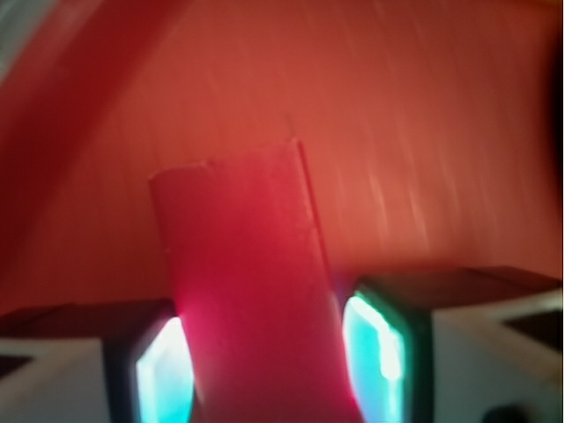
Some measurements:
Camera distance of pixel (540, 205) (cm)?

6.9 cm

